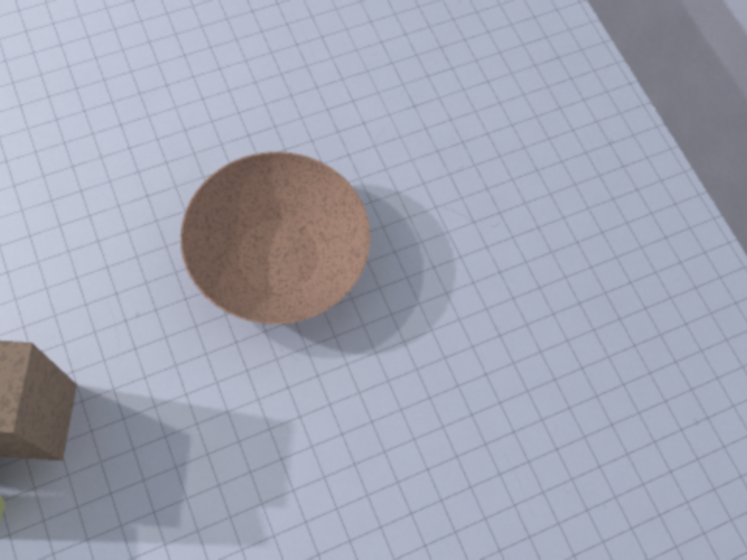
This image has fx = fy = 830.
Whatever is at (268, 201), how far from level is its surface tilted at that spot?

39°

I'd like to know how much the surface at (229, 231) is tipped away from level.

38°

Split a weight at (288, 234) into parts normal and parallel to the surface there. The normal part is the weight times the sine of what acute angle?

90°

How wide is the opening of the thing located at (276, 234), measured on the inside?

111 millimeters

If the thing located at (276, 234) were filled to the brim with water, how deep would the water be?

33 millimeters

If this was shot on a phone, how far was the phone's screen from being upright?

68°

